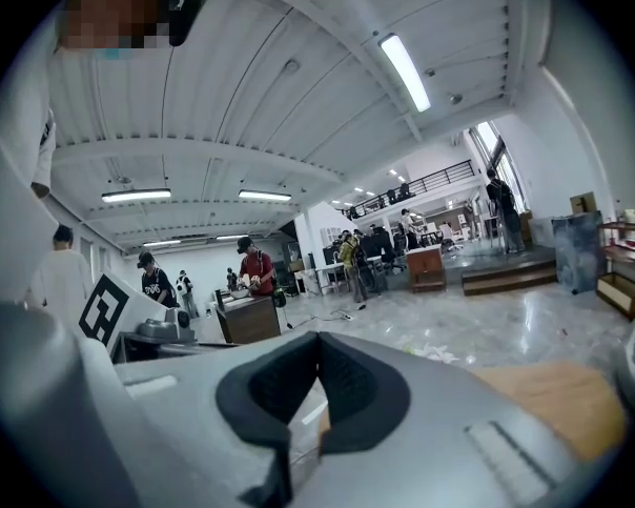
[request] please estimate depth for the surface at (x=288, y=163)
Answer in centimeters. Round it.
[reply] Approximately 259 cm
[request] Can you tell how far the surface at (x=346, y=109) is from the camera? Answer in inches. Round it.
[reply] Approximately 68 in
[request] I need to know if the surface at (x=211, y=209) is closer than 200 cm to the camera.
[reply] No
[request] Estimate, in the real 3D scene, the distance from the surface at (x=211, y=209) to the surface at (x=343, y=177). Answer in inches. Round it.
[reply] Approximately 131 in
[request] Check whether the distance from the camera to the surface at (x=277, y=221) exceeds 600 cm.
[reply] No
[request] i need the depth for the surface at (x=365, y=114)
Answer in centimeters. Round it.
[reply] Approximately 183 cm
